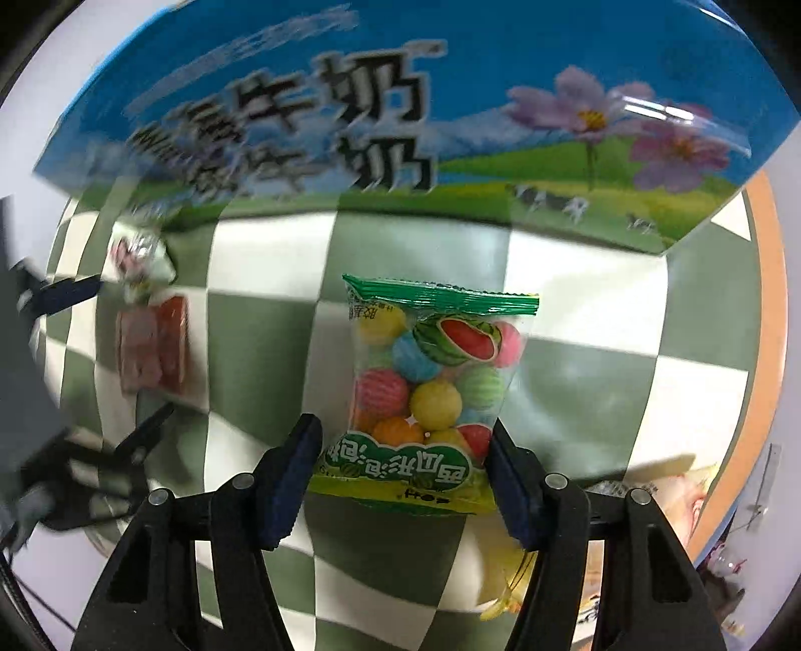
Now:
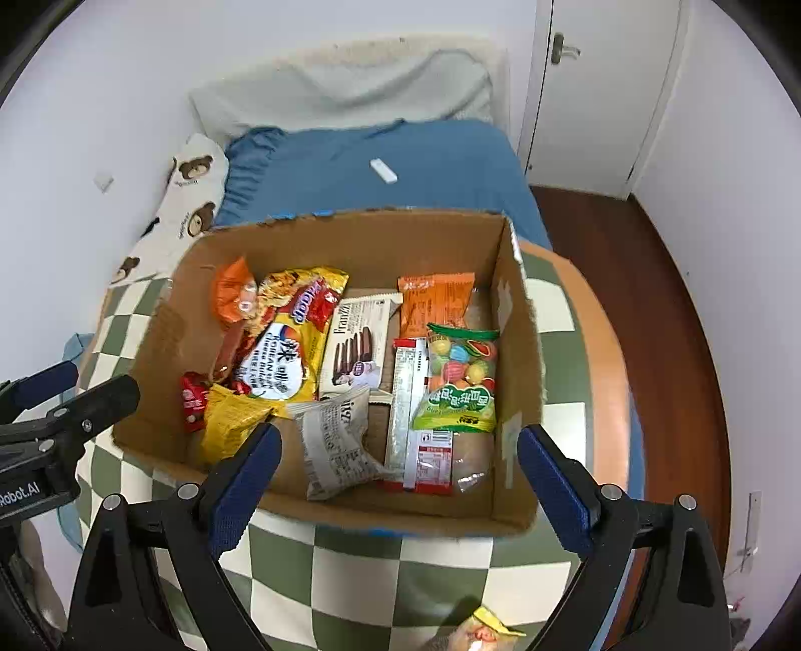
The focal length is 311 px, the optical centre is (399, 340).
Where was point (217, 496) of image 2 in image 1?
on the gripper
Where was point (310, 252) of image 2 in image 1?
out of view
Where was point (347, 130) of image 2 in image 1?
out of view
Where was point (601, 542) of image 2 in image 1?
on the gripper
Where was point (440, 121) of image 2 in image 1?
out of view
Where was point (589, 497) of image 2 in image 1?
on the gripper
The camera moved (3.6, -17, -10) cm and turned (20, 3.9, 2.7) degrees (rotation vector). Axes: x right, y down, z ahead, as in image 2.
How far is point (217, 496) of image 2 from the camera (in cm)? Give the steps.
Same point in image 1: it moves with the camera, so can't triangulate
Estimated depth ≈ 6.3 cm
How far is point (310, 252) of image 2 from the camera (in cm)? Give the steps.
Same point in image 1: out of view, so can't triangulate
Estimated depth ≈ 31.0 cm
